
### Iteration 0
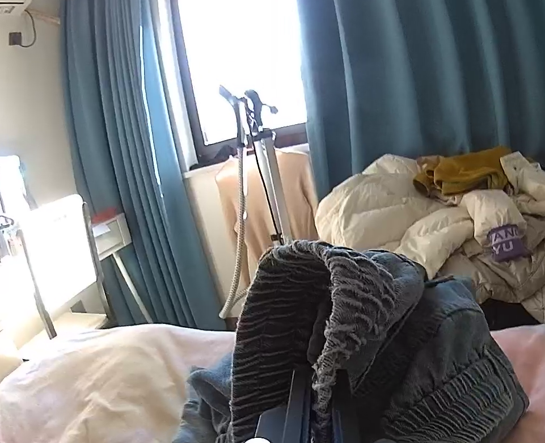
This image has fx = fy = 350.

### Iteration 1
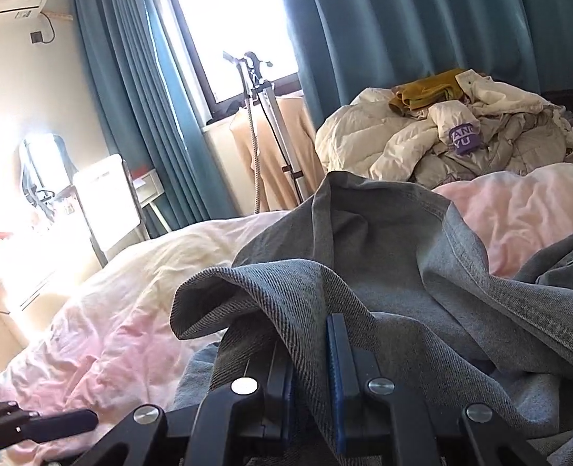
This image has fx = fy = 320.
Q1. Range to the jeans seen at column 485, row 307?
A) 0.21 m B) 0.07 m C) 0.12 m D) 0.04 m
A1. A) 0.21 m

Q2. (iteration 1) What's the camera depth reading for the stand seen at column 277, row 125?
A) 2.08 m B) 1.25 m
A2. B) 1.25 m

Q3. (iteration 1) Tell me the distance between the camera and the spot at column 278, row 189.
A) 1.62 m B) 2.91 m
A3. A) 1.62 m

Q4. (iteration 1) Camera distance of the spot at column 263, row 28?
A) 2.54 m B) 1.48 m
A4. B) 1.48 m

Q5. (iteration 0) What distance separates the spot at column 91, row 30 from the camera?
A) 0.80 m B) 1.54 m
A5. B) 1.54 m

